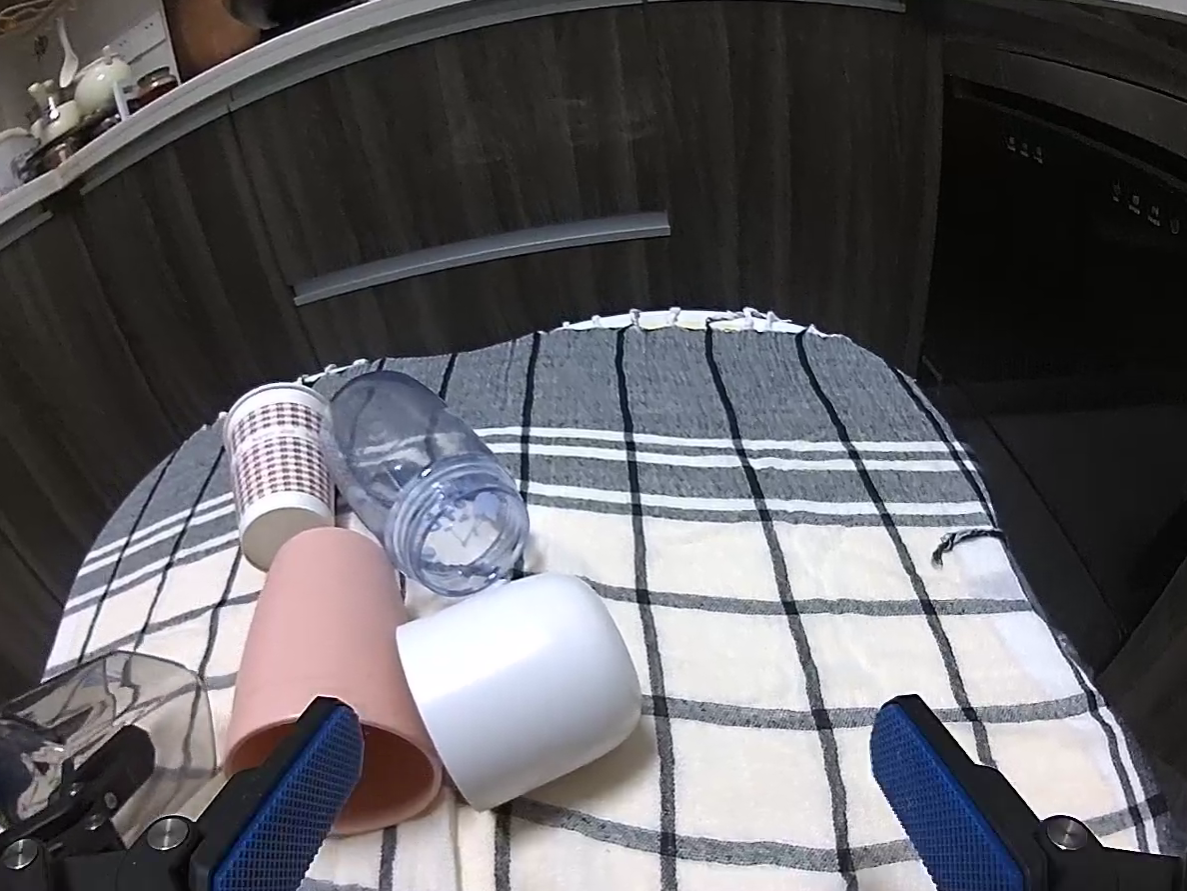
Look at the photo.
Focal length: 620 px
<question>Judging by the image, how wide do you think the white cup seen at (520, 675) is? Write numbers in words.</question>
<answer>Sixty-four millimetres</answer>
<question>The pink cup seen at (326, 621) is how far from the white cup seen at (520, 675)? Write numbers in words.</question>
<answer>Seventy-three millimetres</answer>
